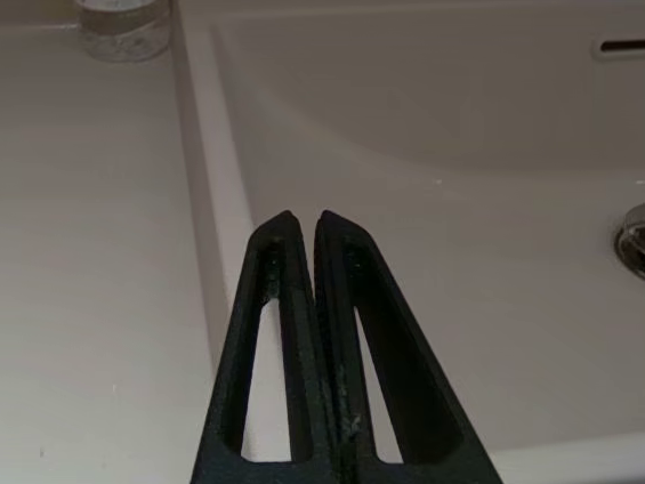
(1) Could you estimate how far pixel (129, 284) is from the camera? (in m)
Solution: 0.361
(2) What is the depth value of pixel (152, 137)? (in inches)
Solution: 18.0
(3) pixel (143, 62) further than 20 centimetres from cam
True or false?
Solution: true
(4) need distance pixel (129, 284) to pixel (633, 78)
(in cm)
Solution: 37.3
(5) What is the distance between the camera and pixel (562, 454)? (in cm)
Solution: 23.9
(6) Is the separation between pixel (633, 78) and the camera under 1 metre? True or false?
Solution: true
